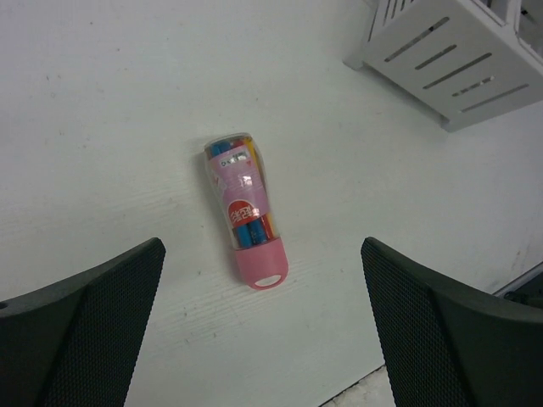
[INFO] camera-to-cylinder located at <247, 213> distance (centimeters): 27.1
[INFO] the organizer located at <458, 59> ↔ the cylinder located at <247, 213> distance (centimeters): 26.7
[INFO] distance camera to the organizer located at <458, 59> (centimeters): 33.3
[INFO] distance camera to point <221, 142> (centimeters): 26.9
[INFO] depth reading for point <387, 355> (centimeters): 11.9
